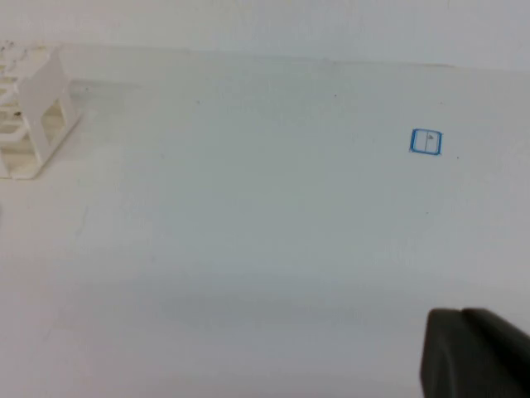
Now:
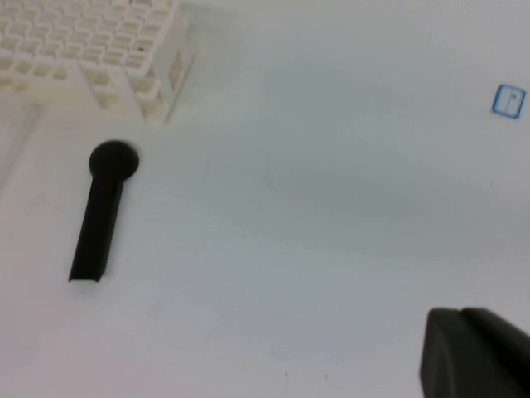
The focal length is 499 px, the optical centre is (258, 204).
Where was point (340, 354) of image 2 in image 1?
out of view
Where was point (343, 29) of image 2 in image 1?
[246, 93]
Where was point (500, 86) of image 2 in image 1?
[415, 130]
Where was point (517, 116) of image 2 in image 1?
[438, 153]
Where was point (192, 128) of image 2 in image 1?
[70, 181]
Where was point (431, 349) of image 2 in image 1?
on the gripper
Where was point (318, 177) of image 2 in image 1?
[226, 220]
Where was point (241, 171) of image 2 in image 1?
[129, 219]
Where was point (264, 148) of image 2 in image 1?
[160, 195]
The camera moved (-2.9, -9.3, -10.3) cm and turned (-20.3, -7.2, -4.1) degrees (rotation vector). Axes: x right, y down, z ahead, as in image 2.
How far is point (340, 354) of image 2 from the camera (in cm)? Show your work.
Match in image 1: out of view, so can't triangulate
Estimated depth ≈ 37.9 cm
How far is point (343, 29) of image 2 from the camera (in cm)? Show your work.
Match in image 1: (246, 93)
Lens distortion: small
With the camera's turn undone = (246, 93) rotated by (20.3, 7.2, 4.1) degrees = (329, -118)
Disparity in y = -118 − 29 = -147 px
Pixels from centre = -118 − 204 = -322 px
Depth = (focal length × move down − pixels from centre × move ahead) / disparity = (499 × (-9.3) − (-322) × (-10.3)) / (-147) = (-4640.7 − 3316.6) / (-147) = -7957.3 / (-147) = 54.1 cm
